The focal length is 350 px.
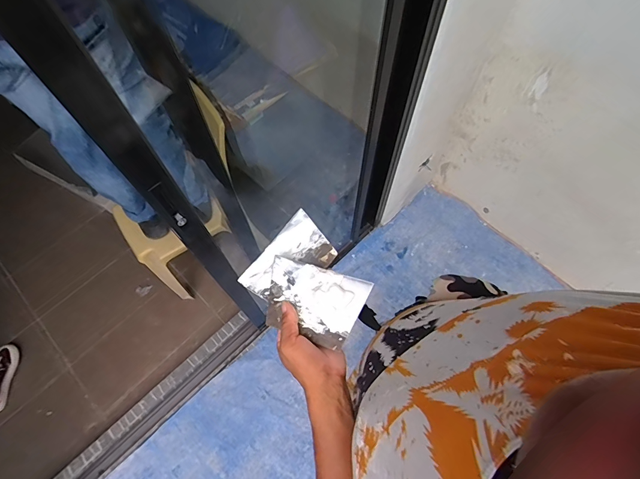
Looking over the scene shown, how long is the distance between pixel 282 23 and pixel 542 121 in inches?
47.78

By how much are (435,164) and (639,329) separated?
1.762 metres

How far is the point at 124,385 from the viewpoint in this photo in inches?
67.23

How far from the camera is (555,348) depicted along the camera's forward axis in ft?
0.774

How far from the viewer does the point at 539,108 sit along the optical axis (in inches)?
51.23

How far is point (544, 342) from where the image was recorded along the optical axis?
0.246 m

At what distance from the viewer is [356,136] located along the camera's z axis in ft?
6.840

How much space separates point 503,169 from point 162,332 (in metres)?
1.827

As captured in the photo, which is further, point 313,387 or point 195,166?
point 195,166

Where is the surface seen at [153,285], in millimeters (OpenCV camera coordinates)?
(-888, 244, 1884)

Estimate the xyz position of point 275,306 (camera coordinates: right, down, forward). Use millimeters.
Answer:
(-63, 95, 505)

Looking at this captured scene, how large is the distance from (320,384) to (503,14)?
1370 millimetres

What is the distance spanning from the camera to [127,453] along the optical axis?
4.777 feet

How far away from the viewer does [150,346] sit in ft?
5.808

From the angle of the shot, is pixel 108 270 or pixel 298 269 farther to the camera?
pixel 108 270

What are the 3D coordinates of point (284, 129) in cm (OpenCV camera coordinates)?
(-21.7, -68.0, 218.8)

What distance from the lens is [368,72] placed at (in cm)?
87.2

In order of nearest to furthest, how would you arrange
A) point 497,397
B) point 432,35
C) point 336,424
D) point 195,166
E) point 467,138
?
point 497,397 → point 336,424 → point 432,35 → point 195,166 → point 467,138

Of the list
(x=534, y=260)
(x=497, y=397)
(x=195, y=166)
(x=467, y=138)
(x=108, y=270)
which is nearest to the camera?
(x=497, y=397)

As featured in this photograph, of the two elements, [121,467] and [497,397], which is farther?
[121,467]

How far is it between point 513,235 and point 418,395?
1845mm

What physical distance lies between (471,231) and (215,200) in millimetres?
1301

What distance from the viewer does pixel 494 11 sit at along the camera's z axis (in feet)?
3.955
